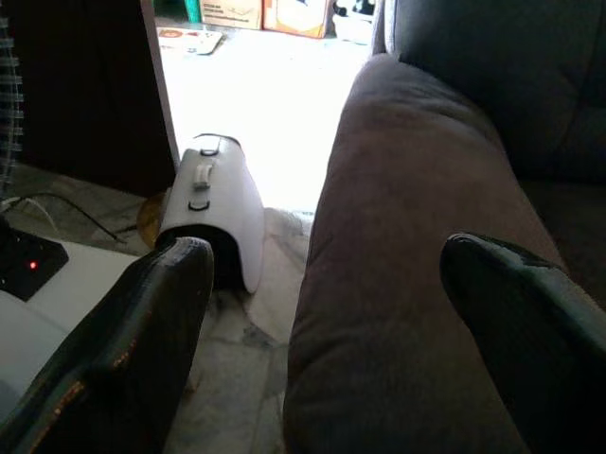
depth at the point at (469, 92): 23.8 in.
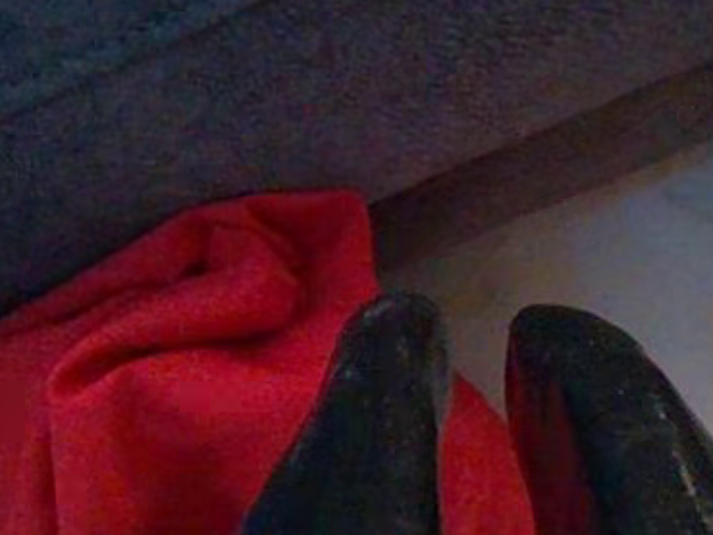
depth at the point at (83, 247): 8.0 in.
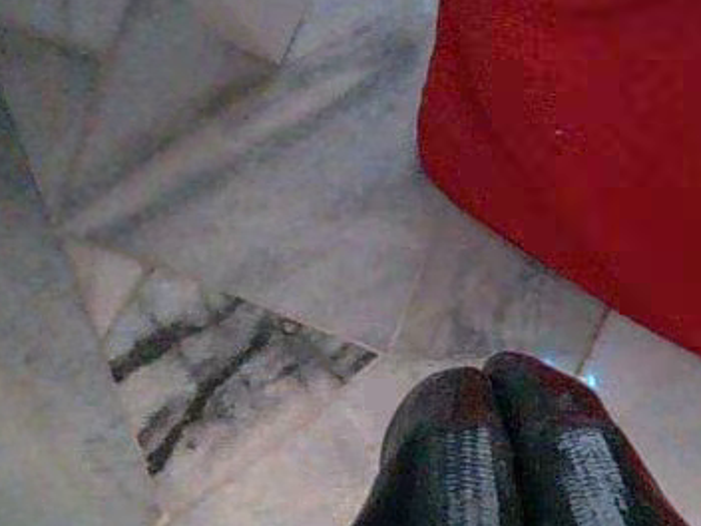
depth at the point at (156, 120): 26.8 in.
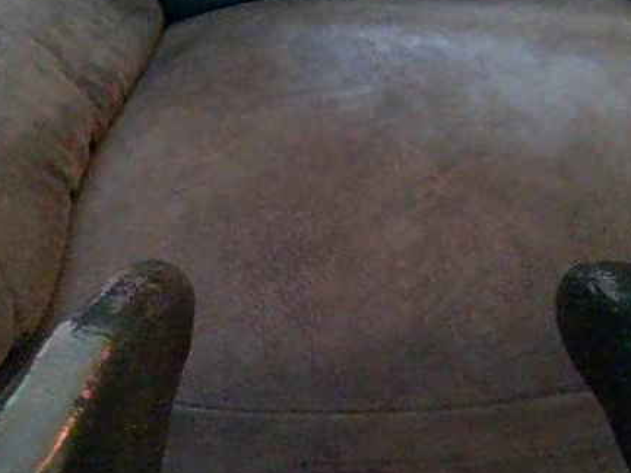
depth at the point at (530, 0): 22.2 in.
